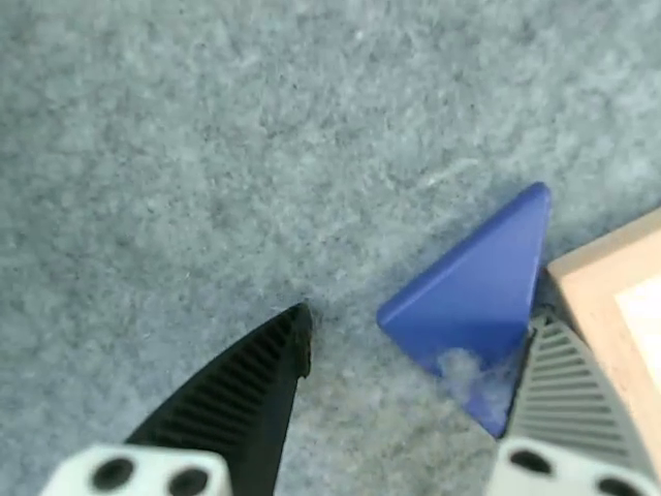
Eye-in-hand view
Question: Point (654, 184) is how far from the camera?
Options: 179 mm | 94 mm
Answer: 94 mm

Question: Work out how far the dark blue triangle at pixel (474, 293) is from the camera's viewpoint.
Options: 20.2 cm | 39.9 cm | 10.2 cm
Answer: 10.2 cm

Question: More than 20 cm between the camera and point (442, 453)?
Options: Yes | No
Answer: No

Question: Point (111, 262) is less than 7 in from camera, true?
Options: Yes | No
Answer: Yes

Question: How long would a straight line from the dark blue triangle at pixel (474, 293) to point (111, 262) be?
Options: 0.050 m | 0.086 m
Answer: 0.086 m

